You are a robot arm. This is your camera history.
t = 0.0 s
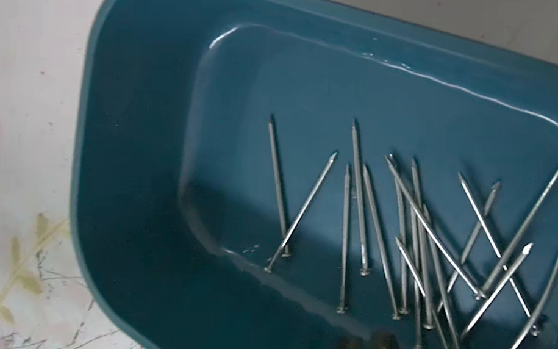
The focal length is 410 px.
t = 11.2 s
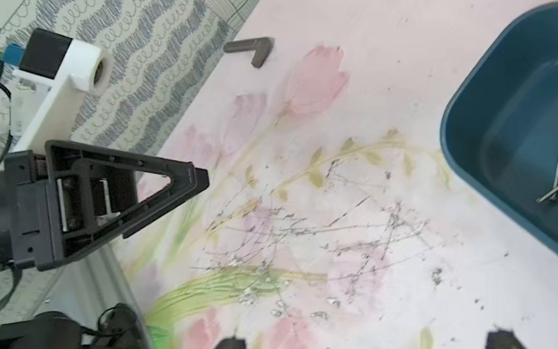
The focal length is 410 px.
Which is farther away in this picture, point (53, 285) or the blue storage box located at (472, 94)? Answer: point (53, 285)
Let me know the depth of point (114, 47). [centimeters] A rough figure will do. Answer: 70 cm
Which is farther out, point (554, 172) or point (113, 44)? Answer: point (113, 44)
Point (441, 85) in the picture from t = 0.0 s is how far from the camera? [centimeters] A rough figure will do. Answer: 18 cm
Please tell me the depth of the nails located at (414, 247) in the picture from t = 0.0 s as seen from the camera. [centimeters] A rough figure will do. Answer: 20 cm
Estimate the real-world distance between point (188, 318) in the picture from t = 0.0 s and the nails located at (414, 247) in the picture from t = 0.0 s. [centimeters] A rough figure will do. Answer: 12 cm
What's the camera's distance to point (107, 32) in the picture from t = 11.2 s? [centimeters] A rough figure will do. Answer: 69 cm
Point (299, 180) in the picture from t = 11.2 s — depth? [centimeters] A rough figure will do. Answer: 51 cm
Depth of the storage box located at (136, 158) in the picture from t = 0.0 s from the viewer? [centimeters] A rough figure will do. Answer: 25 cm
